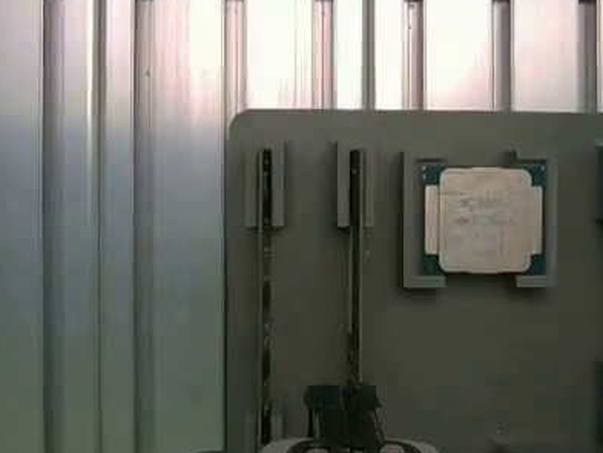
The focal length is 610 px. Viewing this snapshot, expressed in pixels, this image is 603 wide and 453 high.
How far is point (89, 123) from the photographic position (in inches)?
10.48

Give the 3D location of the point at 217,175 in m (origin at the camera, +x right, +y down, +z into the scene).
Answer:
(-0.037, -0.022, 0.266)

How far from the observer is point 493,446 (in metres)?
0.265

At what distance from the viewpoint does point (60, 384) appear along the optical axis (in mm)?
270

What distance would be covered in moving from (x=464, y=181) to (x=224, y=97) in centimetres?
11.0

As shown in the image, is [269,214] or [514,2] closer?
[269,214]

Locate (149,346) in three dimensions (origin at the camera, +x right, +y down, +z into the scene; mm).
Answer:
(-67, 53, 270)

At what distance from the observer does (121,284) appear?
26.9 cm

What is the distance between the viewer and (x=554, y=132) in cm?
26.1

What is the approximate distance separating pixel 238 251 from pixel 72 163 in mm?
83

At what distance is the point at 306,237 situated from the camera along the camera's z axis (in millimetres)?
261

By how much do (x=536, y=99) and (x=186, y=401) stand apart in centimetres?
20.5

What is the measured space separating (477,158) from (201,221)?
0.124m

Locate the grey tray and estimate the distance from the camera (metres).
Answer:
(467, 360), 0.263 metres

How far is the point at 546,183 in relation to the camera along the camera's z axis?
0.249 metres

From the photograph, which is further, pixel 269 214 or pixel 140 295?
pixel 140 295

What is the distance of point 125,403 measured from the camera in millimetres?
271
